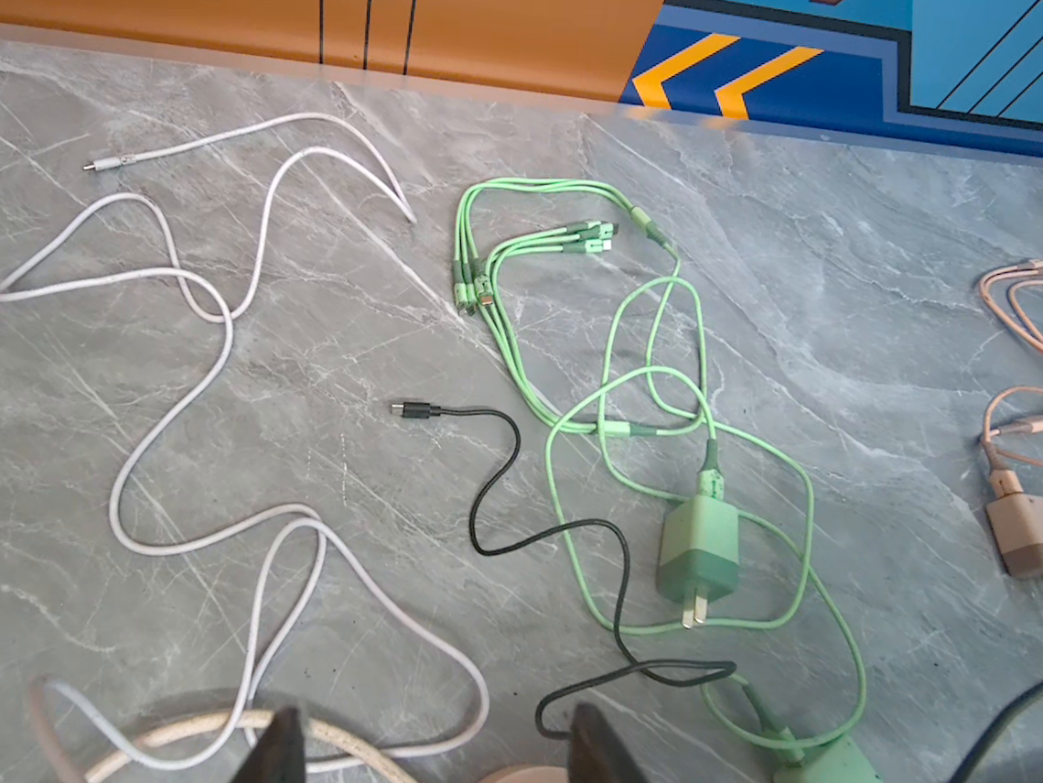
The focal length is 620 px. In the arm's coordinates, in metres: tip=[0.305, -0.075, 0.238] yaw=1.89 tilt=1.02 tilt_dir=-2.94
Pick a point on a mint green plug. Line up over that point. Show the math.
Mint green plug: at (696, 544)
Spot straight below the gripper: (352, 765)
Gap right in the image: about 0.170 m
Gap up in the image: about 0.092 m
Image right, in the arm's axes = (cos(yaw), sin(yaw)) = (cos(1.89), sin(1.89)) = (-0.314, 0.949)
Image up, in the arm's axes = (-sin(yaw), cos(yaw)) = (-0.949, -0.314)
Move = gap right * image right + gap up * image up = 0.170 * (-0.314, 0.949) + 0.092 * (-0.949, -0.314) = (-0.141, 0.132) m
Target = tip + move = (0.305, -0.075) + (-0.141, 0.132) = (0.164, 0.057) m
Distance to move = sqrt((-0.141)^2 + 0.132^2) = 0.193 m
Lined up before the move (within 0.02 m)? 0.193 >= 0.02, so no
